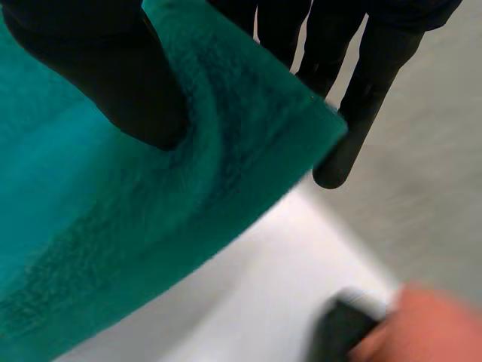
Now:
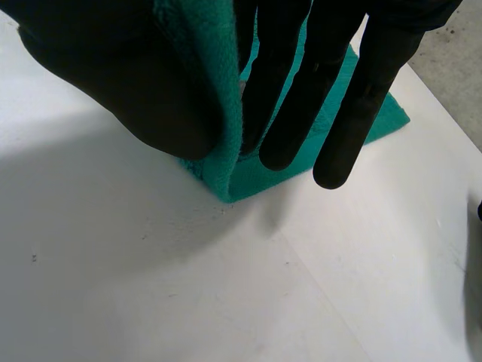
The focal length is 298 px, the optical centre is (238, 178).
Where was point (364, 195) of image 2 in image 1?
[215, 327]
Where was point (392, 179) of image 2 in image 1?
[253, 299]
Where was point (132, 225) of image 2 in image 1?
out of view
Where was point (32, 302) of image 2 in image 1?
out of view
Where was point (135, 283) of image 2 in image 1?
out of view
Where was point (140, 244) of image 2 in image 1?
out of view
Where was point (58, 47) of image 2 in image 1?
on the gripper
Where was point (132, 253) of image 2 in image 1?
out of view
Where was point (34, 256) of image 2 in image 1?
out of view
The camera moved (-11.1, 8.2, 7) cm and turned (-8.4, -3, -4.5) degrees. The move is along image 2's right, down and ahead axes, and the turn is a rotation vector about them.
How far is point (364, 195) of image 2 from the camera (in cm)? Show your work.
In image 1: (215, 327)
Lens distortion: small
Without the rotation = (215, 327) rotated by (8.4, 3, 4.5) degrees = (222, 274)
Parallax in x = 222 - 364 = -142 px
Pixels from centre = 222 - 238 = -16 px
Depth = (focal length × move right - pixels from centre × move ahead) / parallax = (298 × (-11.1) - (-16) × 7) / (-142) = (-3307.8 - (-112)) / (-142) = -3195.8 / (-142) = 22.5 cm
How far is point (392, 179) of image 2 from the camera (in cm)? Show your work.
In image 1: (253, 299)
Lens distortion: small
Without the rotation = (253, 299) rotated by (8.4, 3, 4.5) degrees = (260, 252)
Parallax in x = 260 - 392 = -132 px
Pixels from centre = 260 - 238 = 22 px
Depth = (focal length × move right - pixels from centre × move ahead) / parallax = (298 × (-11.1) - 22 × 7) / (-132) = (-3307.8 - 154) / (-132) = -3461.8 / (-132) = 26.2 cm
